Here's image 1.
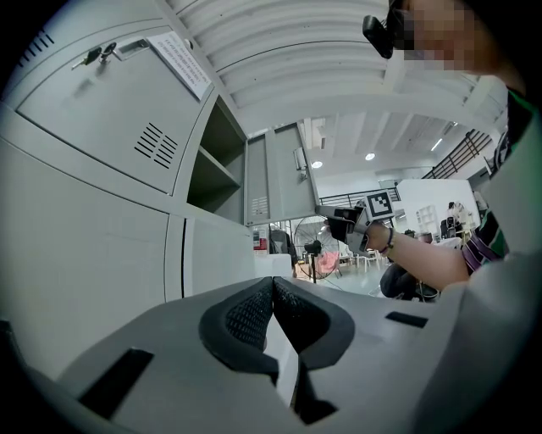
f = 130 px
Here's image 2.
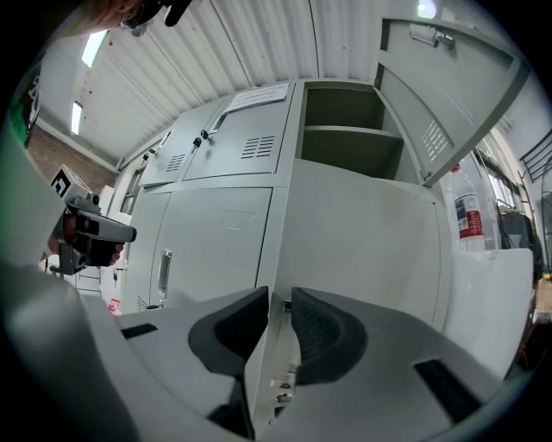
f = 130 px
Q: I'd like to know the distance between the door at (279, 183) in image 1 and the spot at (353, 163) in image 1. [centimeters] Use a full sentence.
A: Measured point to point, the door at (279, 183) in image 1 and the spot at (353, 163) in image 1 are 609.8 cm apart.
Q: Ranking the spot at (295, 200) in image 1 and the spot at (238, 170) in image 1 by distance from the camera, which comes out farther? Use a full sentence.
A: Of the spot at (295, 200) in image 1 and the spot at (238, 170) in image 1, the more distant from the viewpoint is the spot at (238, 170) in image 1.
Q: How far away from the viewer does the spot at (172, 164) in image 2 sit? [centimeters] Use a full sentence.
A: From the lens, the spot at (172, 164) in image 2 is about 32.4 cm away.
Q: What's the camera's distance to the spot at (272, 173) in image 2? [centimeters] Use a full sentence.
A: The image puts the spot at (272, 173) in image 2 at a depth of 22.5 cm.
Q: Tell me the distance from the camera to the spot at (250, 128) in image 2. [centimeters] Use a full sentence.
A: Along the camera's viewing axis, the spot at (250, 128) in image 2 is 28.0 cm out.
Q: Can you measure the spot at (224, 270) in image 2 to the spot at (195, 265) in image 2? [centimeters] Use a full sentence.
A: The estimated distance from the spot at (195, 265) in image 2 to the spot at (224, 270) in image 2 is 6.9 cm.
